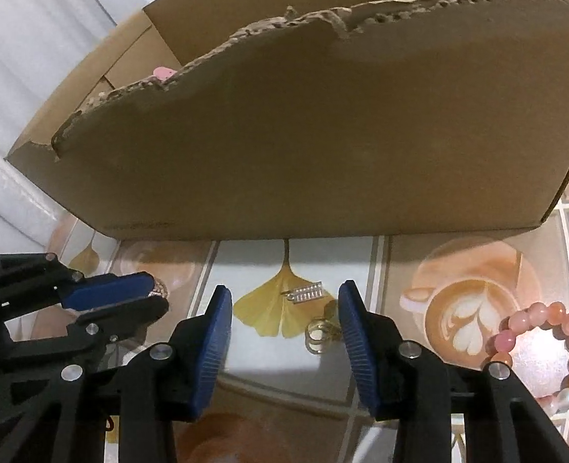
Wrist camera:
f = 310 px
Along the viewing direction, how far away is pixel (114, 10)? (Unit: centimeters)
Answer:
about 122.6 cm
Find the real distance, not the image one, between pixel (69, 292) and pixel (114, 10). (Unit: centimeters)
Answer:
about 185.8 cm
What's the distance from my viewpoint to pixel (126, 264)? (Unit: centimeters)
Answer:
about 21.4 cm
I'm trying to figure out how much farther back pixel (123, 14) is than pixel (55, 32). Any idea? (Unit: centimeters)
Answer:
about 30.0 cm
How far from the camera would you say pixel (376, 148) is? (Unit: centimeters)
Answer:
about 9.7 cm
Along the viewing direction, how far away is pixel (69, 292)? (Unit: centimeters)
Answer:
about 13.4 cm
Quick check: how far is pixel (55, 32) from pixel (465, 298)? (Unit: centimeters)
Answer:
about 173.7 cm
Please report the distance between the lens and pixel (465, 298). (Unit: centimeters)
Answer:
about 12.3 cm
